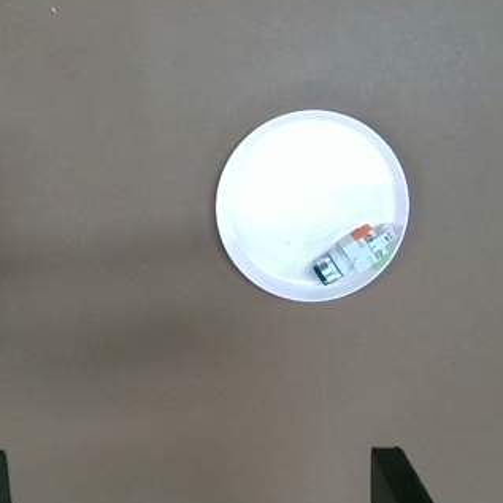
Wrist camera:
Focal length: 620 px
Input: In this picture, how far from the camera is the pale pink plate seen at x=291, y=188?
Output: 0.600 m
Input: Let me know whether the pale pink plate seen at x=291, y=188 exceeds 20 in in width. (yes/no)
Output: no
